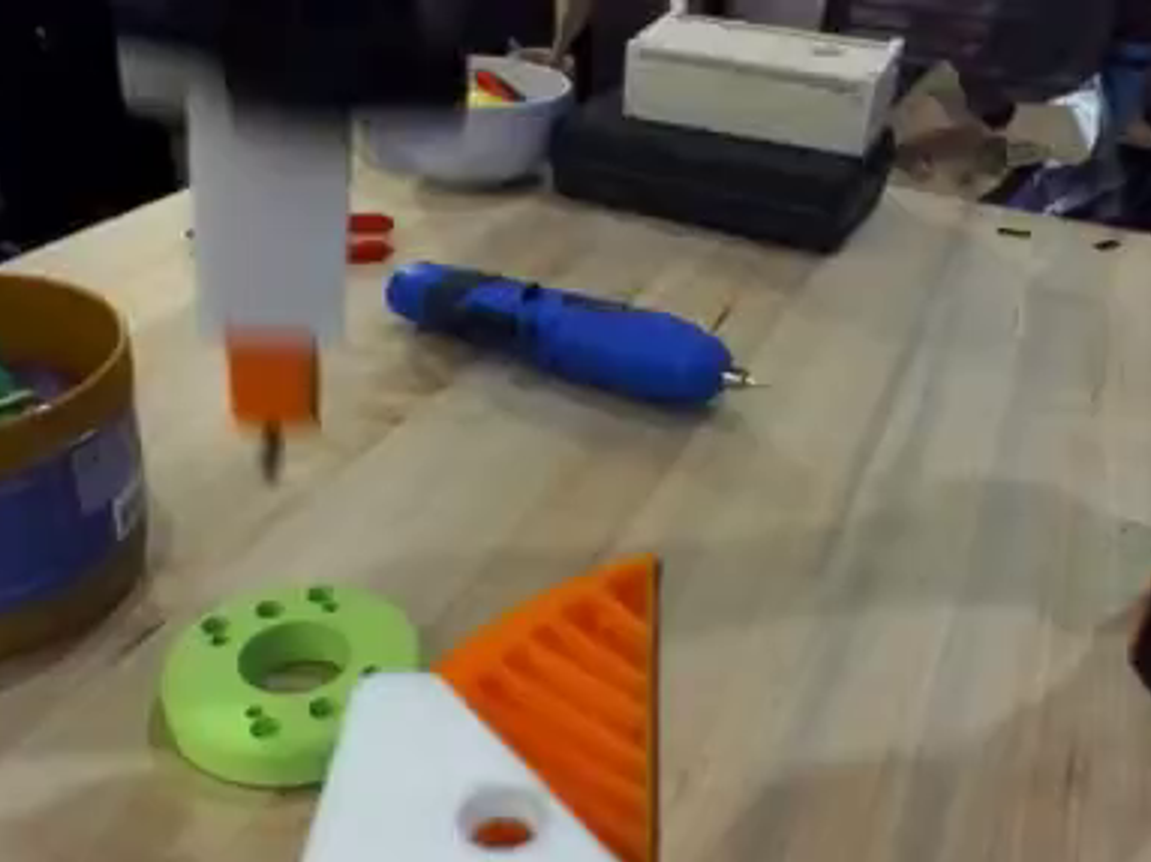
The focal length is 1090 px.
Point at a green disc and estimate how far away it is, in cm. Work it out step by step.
Position in the image: (274, 656)
Edge pixels: (201, 767), (350, 590)
Apparent size = sqrt((350 - 201)^2 + (767 - 590)^2) = 231 px
Physical size ≈ 8.5 cm
Depth = focal length * physical size / apparent size = 1090 * 8.5 / 231 = 40.1 cm
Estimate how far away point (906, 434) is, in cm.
58.9
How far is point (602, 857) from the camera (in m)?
0.13
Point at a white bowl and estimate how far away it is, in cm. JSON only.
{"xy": [482, 154], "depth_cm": 81.7}
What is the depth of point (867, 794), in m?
0.38
